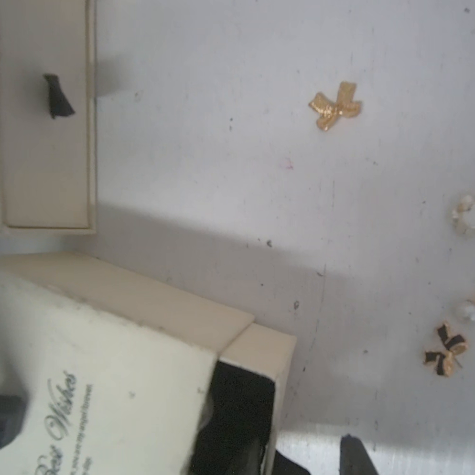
Q1. My fingers need to get to the jewelry box near (106, 372). Left or right, up or down, forward or back, by how much each? Answer in cm.
A1. It's 4.9 cm to the left, 2.6 cm up and 0.4 cm forward.

